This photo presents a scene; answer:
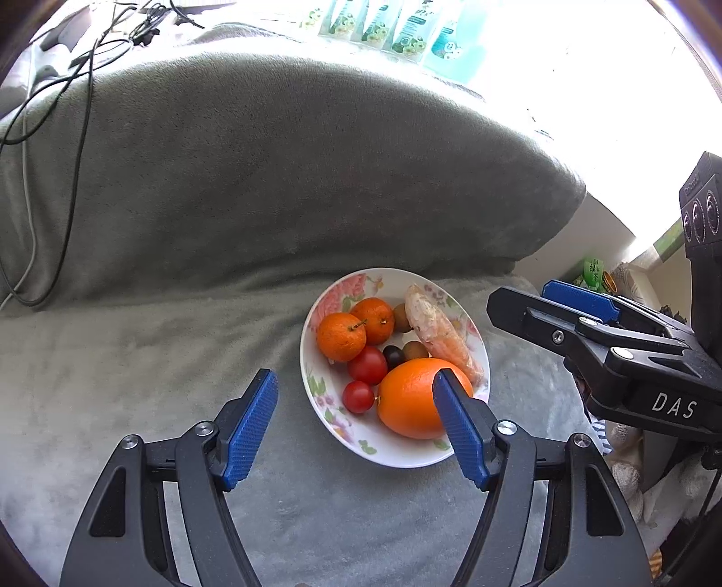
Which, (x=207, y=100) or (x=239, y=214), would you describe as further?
(x=239, y=214)

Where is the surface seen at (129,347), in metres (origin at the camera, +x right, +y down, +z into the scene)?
(-0.193, 0.041, 0.176)

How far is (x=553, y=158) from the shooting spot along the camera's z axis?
22.7 centimetres

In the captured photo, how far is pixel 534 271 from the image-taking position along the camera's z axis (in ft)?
1.652

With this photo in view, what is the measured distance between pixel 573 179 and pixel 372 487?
41.4 centimetres

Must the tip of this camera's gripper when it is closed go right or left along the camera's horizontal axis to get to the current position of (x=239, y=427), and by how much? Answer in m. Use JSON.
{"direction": "left", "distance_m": 0.037}

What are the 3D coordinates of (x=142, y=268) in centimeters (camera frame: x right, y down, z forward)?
(-20.1, -2.9, 20.3)

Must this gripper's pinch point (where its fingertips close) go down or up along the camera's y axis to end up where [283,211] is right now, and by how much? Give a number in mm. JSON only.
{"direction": "up", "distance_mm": 105}

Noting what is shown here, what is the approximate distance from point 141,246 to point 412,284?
0.853 ft

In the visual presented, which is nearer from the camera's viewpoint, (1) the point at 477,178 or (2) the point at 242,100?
(2) the point at 242,100

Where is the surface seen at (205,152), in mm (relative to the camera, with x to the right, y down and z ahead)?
(-97, -95, 142)

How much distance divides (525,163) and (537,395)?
0.276 meters

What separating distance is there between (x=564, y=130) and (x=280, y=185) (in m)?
1.581

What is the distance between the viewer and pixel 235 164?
15.9 centimetres

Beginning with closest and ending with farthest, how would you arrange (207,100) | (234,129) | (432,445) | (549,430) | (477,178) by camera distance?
(207,100)
(234,129)
(432,445)
(477,178)
(549,430)

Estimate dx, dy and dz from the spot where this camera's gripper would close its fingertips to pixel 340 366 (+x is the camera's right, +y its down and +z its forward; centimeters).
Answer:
(-1.3, 2.0, 9.3)

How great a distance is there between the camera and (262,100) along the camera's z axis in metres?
0.126

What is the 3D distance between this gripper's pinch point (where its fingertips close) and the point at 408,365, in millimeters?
81

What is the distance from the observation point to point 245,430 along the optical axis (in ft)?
0.253

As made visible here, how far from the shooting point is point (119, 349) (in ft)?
0.560

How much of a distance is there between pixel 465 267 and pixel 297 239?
22.7cm

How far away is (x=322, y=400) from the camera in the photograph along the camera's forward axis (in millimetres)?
190

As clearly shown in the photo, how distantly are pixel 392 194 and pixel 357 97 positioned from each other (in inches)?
3.77

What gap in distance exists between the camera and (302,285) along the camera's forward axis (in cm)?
27.5

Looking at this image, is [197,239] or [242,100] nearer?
[242,100]

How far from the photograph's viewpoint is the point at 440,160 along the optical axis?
20.1cm

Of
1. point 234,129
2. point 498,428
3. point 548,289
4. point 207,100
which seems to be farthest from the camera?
point 548,289
